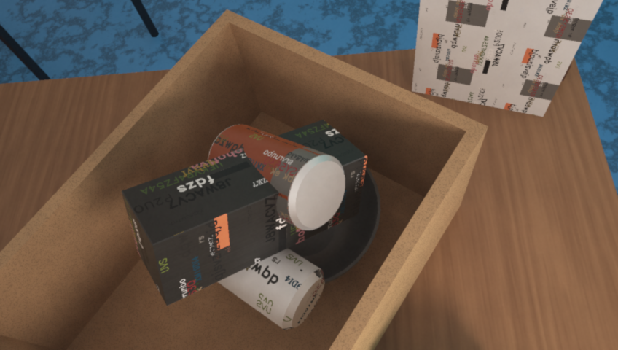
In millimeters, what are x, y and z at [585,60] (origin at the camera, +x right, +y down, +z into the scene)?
(826, -343, 1489)

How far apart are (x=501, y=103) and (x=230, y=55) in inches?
13.35

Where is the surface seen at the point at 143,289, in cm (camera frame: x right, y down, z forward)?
(-19.4, 13.4, 58.2)

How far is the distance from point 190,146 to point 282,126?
13.6 centimetres

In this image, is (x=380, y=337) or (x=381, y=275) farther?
(x=380, y=337)

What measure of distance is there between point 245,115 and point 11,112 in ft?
1.212

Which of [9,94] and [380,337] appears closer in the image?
[380,337]

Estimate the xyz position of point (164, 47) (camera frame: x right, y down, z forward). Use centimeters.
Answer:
(-50.2, -44.4, 173.1)

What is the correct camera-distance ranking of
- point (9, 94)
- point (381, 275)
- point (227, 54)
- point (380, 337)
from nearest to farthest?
1. point (381, 275)
2. point (380, 337)
3. point (227, 54)
4. point (9, 94)

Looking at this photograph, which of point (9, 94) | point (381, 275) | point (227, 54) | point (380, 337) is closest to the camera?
point (381, 275)

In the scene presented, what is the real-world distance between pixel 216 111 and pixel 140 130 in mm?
115

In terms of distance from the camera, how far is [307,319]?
542 mm

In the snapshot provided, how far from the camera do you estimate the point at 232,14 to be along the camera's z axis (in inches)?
21.07

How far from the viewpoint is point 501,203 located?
0.578 m

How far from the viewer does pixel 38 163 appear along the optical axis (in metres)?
0.689

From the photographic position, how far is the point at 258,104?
2.173 feet

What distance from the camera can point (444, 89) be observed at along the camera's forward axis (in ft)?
2.094

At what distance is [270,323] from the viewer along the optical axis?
1.790ft

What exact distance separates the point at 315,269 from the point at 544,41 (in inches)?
13.17

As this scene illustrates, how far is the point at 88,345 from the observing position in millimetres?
560

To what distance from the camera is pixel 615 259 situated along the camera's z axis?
534 millimetres

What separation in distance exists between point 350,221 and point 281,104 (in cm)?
16.9
